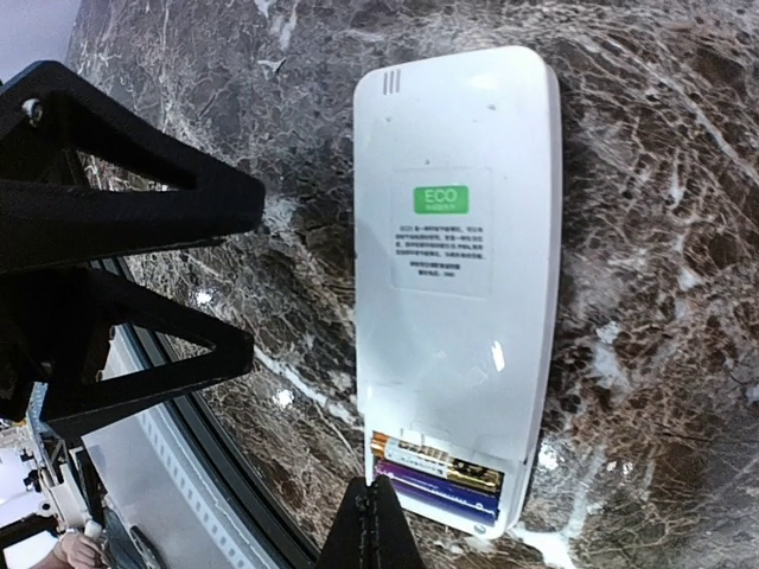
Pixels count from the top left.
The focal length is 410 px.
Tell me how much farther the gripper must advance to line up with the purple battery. around 0.6 cm
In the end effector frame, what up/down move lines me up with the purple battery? down: 1.7 cm
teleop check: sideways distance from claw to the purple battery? right: 3.0 cm
